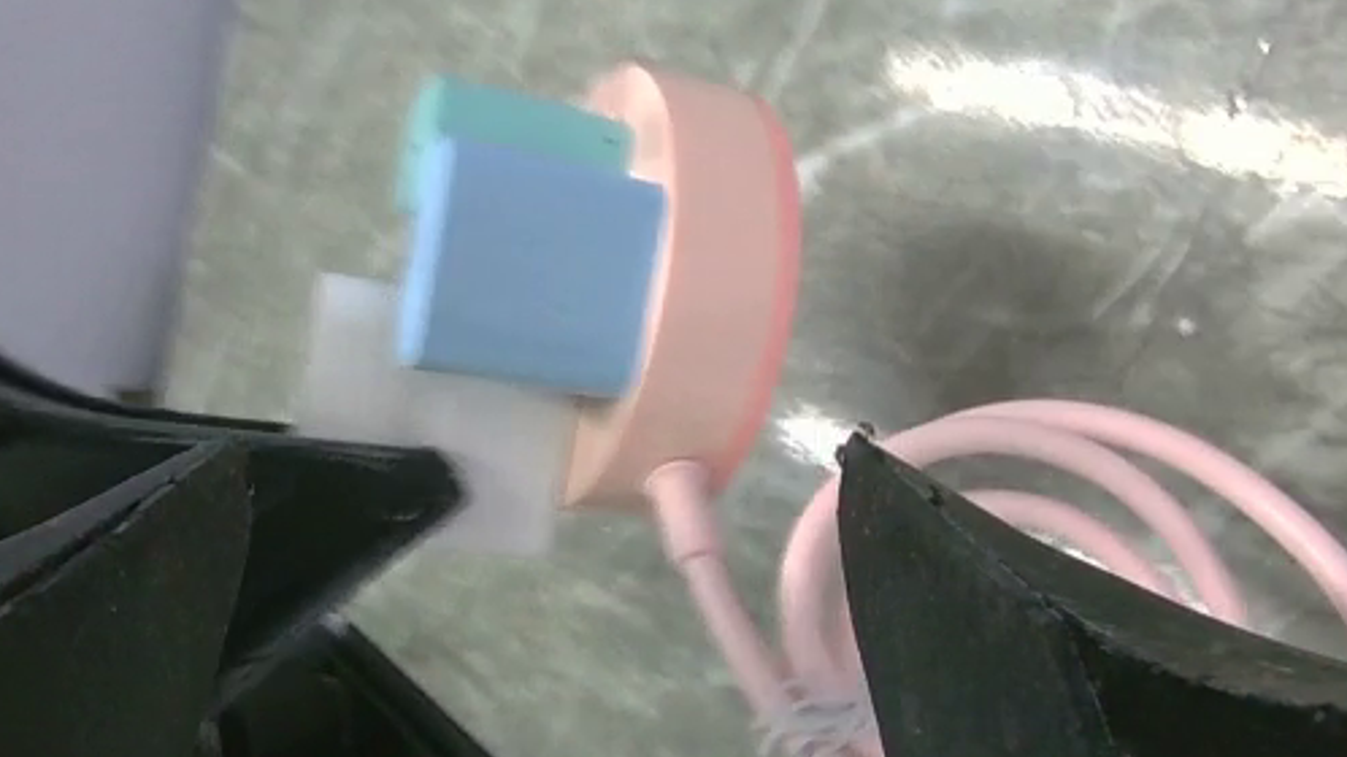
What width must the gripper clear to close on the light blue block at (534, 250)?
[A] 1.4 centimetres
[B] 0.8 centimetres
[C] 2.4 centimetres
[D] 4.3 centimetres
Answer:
[D] 4.3 centimetres
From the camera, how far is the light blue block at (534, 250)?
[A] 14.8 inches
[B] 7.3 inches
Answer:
[B] 7.3 inches
